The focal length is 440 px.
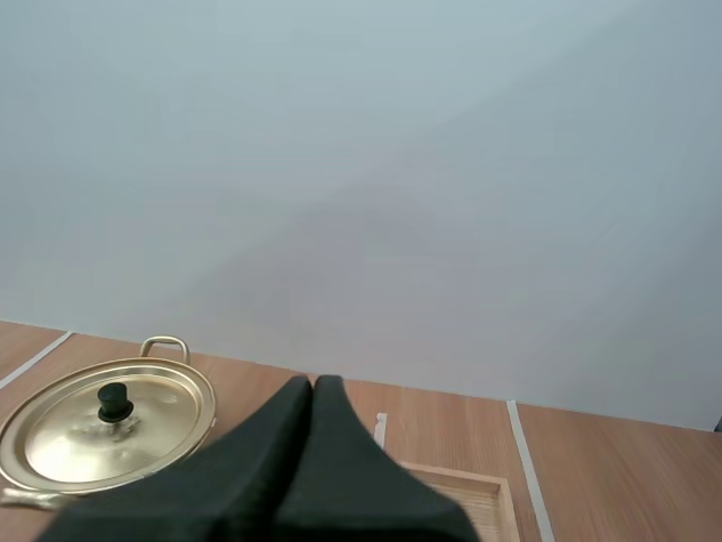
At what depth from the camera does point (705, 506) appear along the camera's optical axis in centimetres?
44.1

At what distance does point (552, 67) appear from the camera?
1.339ft

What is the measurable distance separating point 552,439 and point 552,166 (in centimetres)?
31.2

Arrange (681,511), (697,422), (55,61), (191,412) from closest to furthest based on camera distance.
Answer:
(191,412)
(681,511)
(55,61)
(697,422)

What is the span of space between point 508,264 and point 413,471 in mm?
242

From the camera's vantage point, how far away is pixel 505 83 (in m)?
0.418

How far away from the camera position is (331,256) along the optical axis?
0.518m

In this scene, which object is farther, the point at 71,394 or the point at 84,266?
the point at 84,266

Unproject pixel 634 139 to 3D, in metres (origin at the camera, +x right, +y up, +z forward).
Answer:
(0.266, 0.128, 0.424)

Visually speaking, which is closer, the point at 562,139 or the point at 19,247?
the point at 562,139

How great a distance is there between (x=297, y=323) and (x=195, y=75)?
0.301m

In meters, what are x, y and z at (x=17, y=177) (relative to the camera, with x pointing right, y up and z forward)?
(-0.410, 0.112, 0.528)

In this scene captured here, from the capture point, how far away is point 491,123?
434mm

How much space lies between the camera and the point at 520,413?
0.547 meters

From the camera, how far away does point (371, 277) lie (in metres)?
0.523

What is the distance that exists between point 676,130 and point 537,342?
263 millimetres

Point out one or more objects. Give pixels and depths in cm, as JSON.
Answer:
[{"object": "lidded pot", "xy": [106, 422], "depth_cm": 37.6}]

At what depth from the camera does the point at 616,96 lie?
41.1 cm
